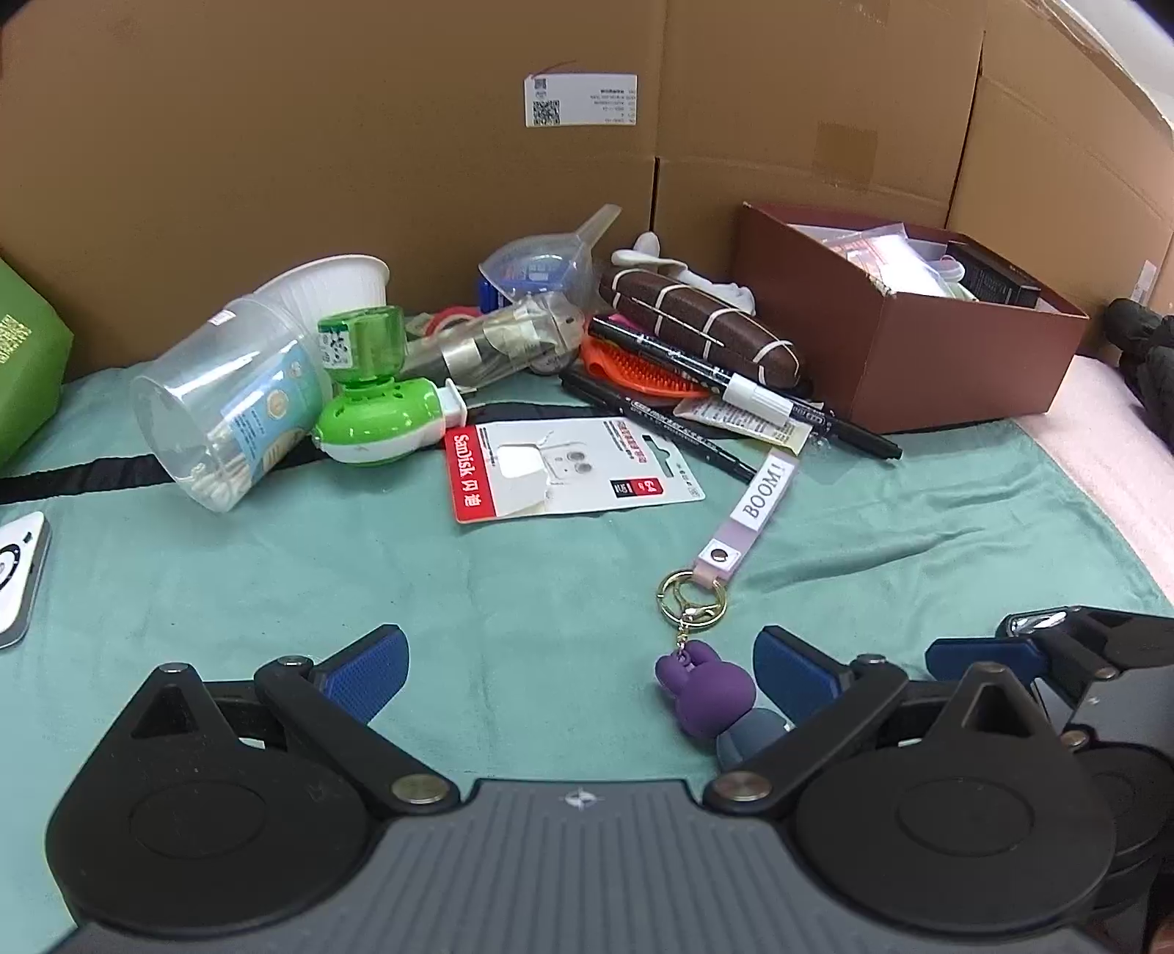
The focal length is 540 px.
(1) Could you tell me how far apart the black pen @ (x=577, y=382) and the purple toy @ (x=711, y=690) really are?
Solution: around 219 mm
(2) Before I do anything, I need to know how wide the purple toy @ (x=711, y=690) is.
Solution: around 25 mm
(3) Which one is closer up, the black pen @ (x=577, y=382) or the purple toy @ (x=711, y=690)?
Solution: the purple toy
